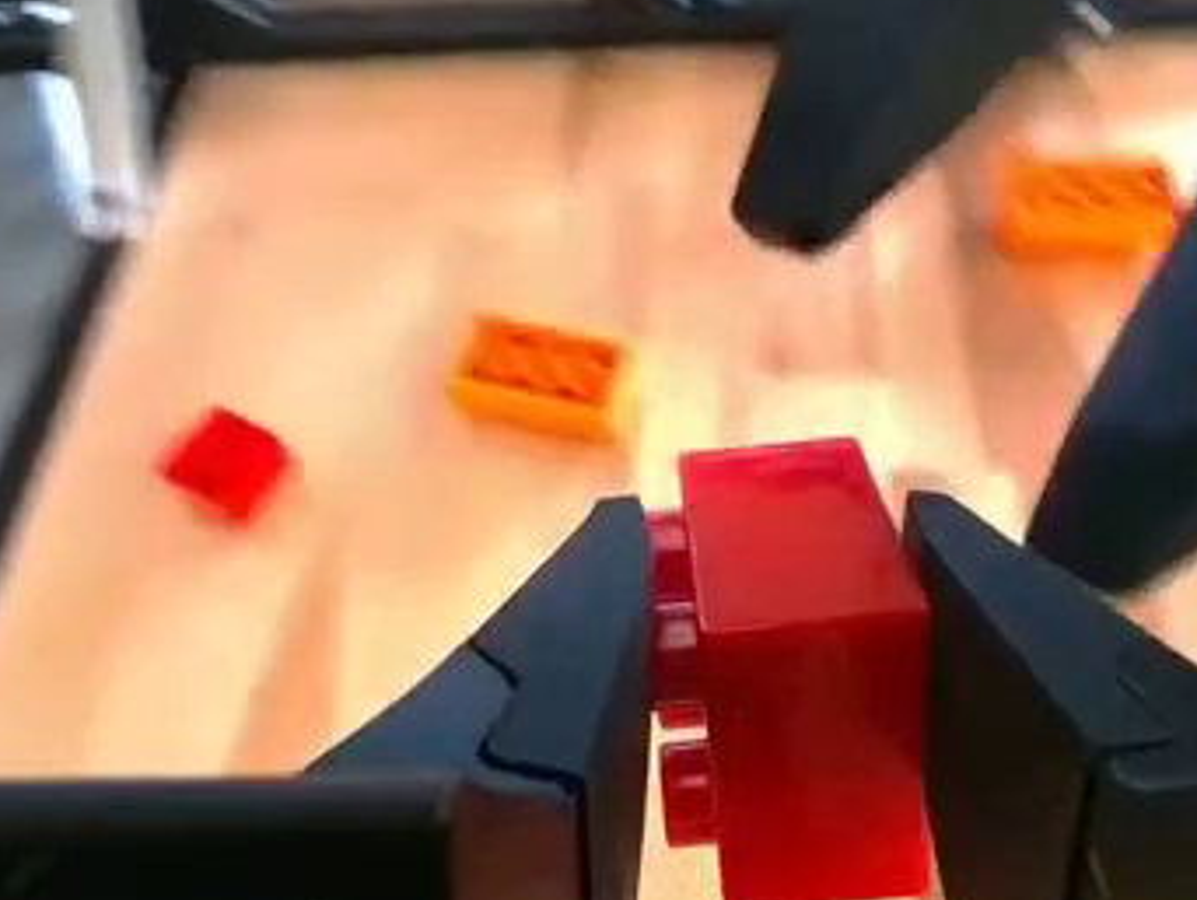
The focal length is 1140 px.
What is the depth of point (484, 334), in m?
0.421
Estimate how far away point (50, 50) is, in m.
0.546
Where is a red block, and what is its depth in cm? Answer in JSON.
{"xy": [792, 607], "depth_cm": 9.3}
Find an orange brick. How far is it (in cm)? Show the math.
Location: (544, 379)
Endpoints: (461, 361), (625, 397)
Size in the image = sqrt((625 - 461)^2 + (397 - 361)^2) = 168 px
Physical size ≈ 6.3 cm
Distance = focal length * physical size / size in the image = 1140 * 6.3 / 168 = 42.8 cm
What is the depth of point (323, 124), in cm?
52.5
